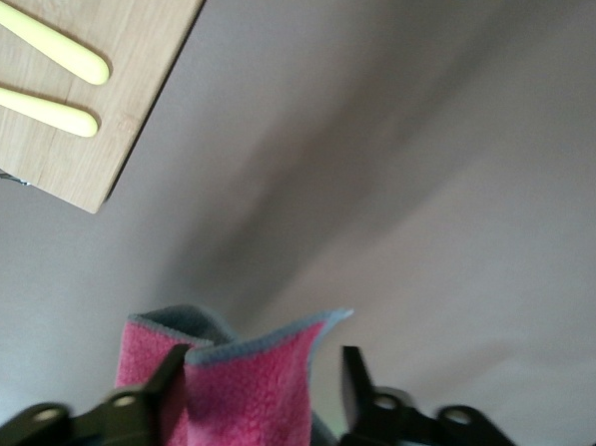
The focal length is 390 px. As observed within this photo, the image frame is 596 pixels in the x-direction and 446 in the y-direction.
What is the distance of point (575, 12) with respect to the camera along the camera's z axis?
0.274 m

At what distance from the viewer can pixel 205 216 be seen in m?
0.380

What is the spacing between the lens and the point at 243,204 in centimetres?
37.1

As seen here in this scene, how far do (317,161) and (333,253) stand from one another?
11.1cm

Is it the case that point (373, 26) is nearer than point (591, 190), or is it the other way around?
point (373, 26)

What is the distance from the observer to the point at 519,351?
511mm

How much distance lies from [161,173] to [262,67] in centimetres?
13.4

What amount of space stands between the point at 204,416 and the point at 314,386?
1.475 ft

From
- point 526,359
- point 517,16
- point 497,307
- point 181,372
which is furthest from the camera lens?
point 526,359

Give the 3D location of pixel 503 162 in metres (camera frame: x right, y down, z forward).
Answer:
(0.183, -0.054, 0.344)

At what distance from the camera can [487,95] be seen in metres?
0.309

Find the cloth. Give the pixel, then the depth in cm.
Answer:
(242, 403), 14.0 cm

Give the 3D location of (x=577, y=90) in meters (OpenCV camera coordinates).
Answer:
(0.222, -0.106, 0.307)

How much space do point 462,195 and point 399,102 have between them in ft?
0.376

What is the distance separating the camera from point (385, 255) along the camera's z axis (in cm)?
41.1

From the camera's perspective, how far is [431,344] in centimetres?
50.0

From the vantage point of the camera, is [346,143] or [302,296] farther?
[302,296]

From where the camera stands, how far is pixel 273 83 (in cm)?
30.4
